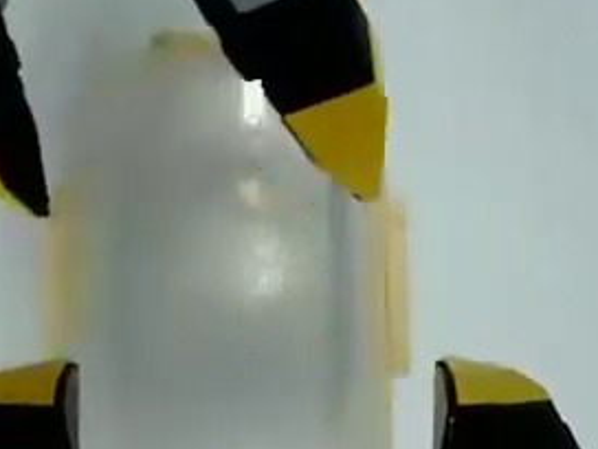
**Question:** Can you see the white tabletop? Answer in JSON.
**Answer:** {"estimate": true}

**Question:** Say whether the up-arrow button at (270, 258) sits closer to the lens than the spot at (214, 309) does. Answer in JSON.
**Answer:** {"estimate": null}

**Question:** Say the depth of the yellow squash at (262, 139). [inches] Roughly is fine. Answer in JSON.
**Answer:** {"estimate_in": null}

